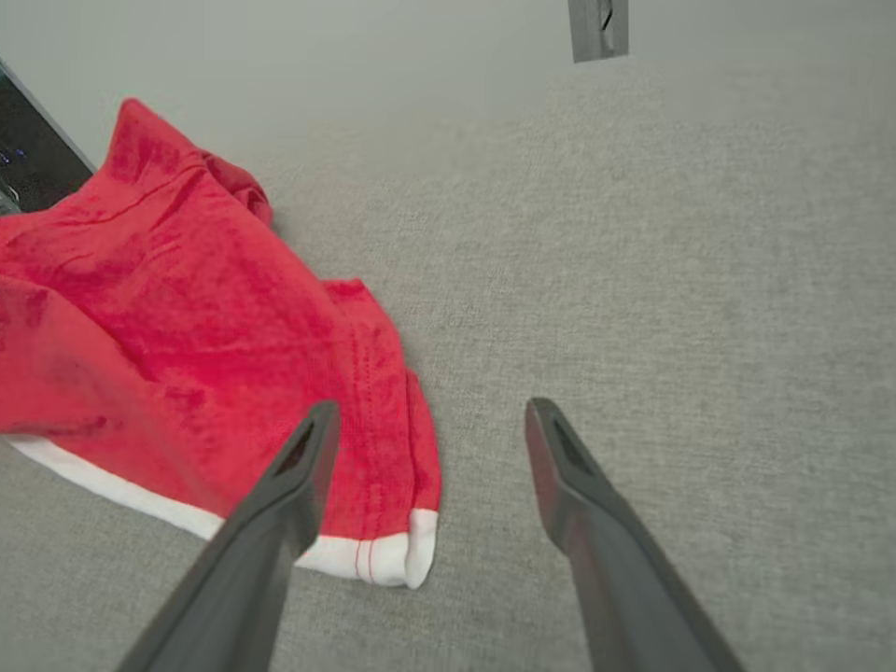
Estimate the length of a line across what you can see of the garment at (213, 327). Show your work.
Real span ~ 13.4 cm
Edges: (104, 495), (274, 234)
Span in pixels = sqrt((274 - 104)**2 + (495 - 234)**2) = 311 px
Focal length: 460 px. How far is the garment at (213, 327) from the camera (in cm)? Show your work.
Depth = focal length * real span / span in pixels = 460 * 13.4 / 311 = 19.8 cm
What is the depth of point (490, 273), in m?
0.19
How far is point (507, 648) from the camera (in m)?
0.12
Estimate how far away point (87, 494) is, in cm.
20.2
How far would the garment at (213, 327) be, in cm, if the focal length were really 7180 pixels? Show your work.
Depth = focal length * real span / span in pixels = 7180 * 13.4 / 311 = 309.4 cm
